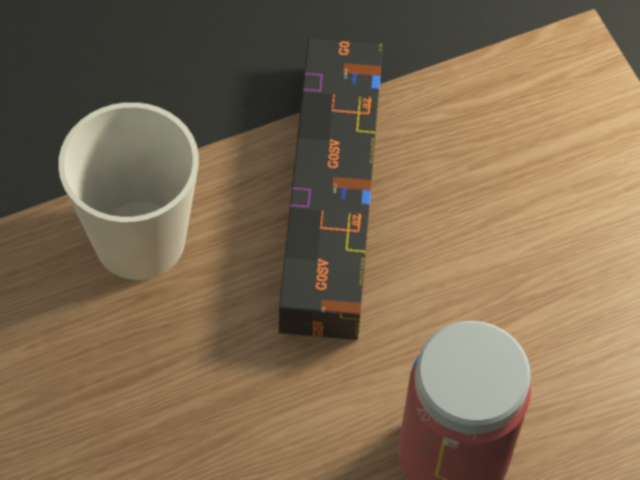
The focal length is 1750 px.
<question>Between the surface at x=314, y=342 and the jar at x=464, y=404, how far is it in meters? Round it.</question>
<answer>0.16 m</answer>
<question>i need the depth for the jar at x=464, y=404
Give it in meters. Round it.</question>
<answer>0.87 m</answer>
<question>Need depth of the cup at x=132, y=182 from the camera. Give it in meters. Round it.</question>
<answer>1.03 m</answer>
<question>Looking at this photo, what's the depth of the box at x=331, y=190 in meters? Round it.</question>
<answer>1.02 m</answer>
